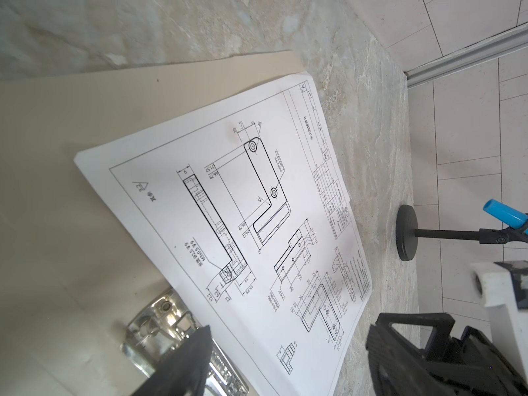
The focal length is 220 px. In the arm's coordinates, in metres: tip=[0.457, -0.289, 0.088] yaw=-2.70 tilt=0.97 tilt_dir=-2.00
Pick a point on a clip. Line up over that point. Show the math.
Clip: at (162, 325)
Going straight down, the gripper lands at: (204, 302)
Error right in the picture ≈ -0.024 m
Error up in the picture ≈ -0.006 m
Picture right, in the arm's axes = (cos(yaw), sin(yaw)) = (cos(-2.70), sin(-2.70)) = (-0.904, -0.427)
Picture up, in the arm's axes = (-sin(yaw), cos(yaw)) = (0.427, -0.904)
Move = error right · picture right + error up · picture up = -0.024 · (-0.904, -0.427) + (-0.006) · (0.427, -0.904) = (0.019, 0.016) m
Goal = tip + move = (0.457, -0.289) + (0.019, 0.016) = (0.476, -0.273) m
Distance to move = √(0.019² + 0.016²) = 0.025 m
Lined up before the move (within 0.02 m)? 0.025 ≥ 0.02, so no
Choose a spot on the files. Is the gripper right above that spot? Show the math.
Files: at (258, 205)
Going straight down, the gripper lands at: (204, 302)
Error right in the picture ≈ 0.042 m
Error up in the picture ≈ 0.062 m
Picture right, in the arm's axes = (cos(yaw), sin(yaw)) = (cos(-2.70), sin(-2.70)) = (-0.904, -0.427)
Picture up, in the arm's axes = (-sin(yaw), cos(yaw)) = (0.427, -0.904)
Move = error right · picture right + error up · picture up = 0.042 · (-0.904, -0.427) + 0.062 · (0.427, -0.904) = (-0.011, -0.074) m
Goal = tip + move = (0.457, -0.289) + (-0.011, -0.074) = (0.446, -0.363) m
Distance to move = √((-0.011)² + (-0.074)²) = 0.075 m
Lined up (within 0.02 m)? 0.075 ≥ 0.02, so no
